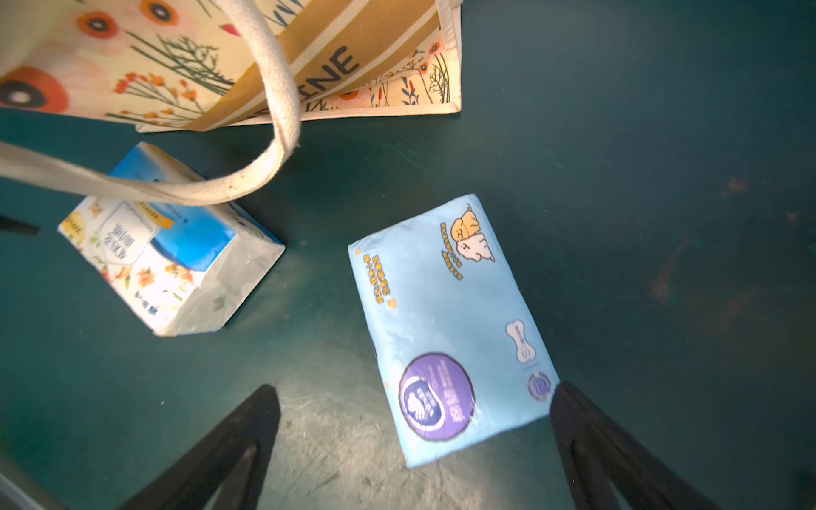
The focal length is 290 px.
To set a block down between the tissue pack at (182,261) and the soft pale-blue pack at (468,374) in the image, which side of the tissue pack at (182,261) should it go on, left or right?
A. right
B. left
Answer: A. right
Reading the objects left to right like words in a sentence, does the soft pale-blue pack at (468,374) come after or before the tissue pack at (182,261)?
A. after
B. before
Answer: A. after
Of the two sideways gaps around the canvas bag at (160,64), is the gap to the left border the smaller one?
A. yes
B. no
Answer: A. yes
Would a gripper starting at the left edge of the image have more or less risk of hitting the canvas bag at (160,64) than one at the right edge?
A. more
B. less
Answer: A. more
